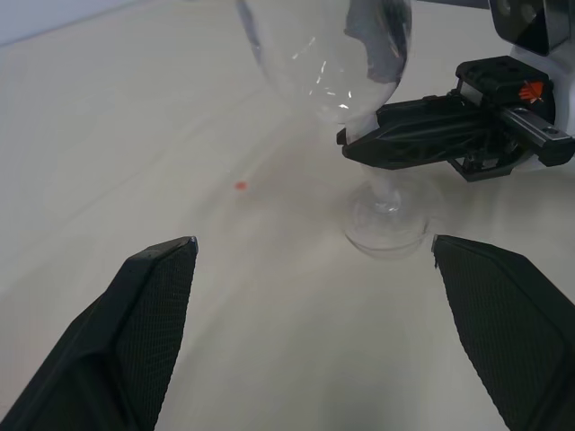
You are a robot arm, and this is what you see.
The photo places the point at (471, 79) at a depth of 176mm.
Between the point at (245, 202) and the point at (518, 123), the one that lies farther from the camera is the point at (245, 202).
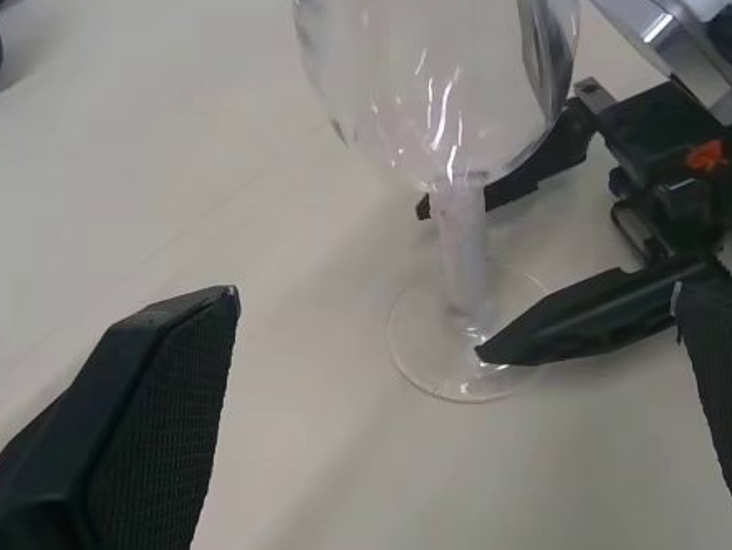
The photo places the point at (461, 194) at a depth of 187mm.
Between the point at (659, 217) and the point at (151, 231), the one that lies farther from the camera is the point at (151, 231).
